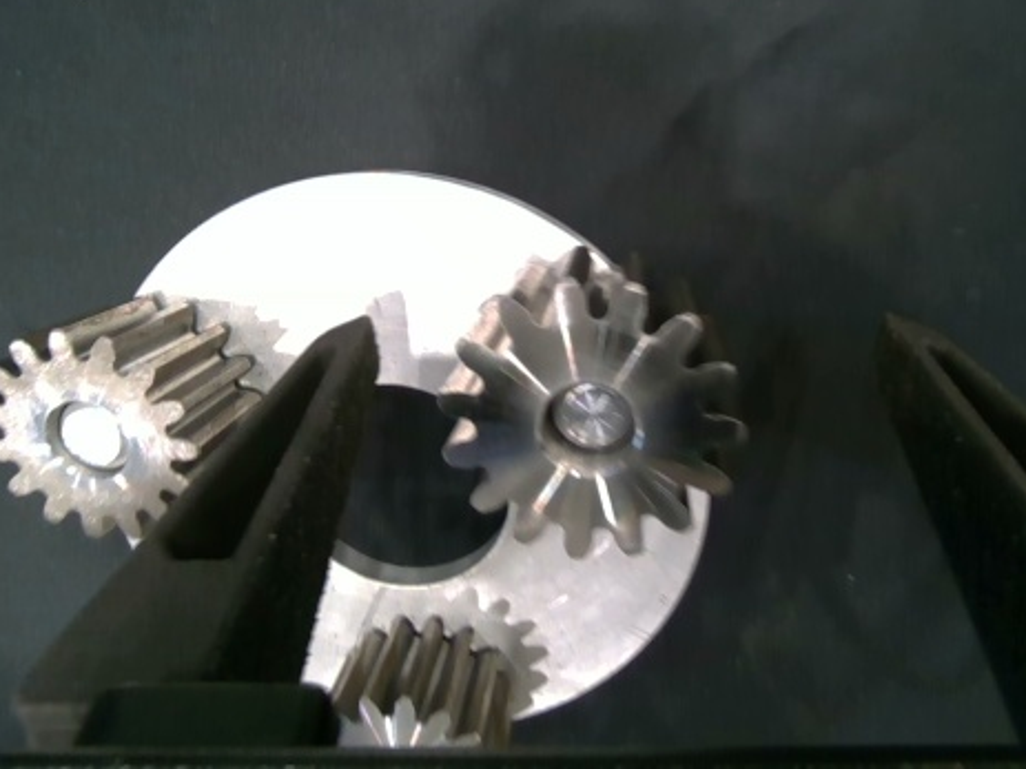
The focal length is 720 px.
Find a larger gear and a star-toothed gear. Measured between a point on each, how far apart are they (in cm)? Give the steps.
Larger gear: at (85, 424), depth ≈ 13.3 cm
Star-toothed gear: at (594, 424), depth ≈ 11.0 cm
Difference in the image plane ≈ 9.4 cm
Depth difference = 13.3 - 11.0 = 2.3 cm
Total distance = sqrt(difference in the image plane^2 + depth difference^2) = sqrt(9.4^2 + 2.3^2) = 9.7 cm
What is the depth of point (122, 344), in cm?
13.0
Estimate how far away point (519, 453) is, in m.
0.113
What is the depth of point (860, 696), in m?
0.178
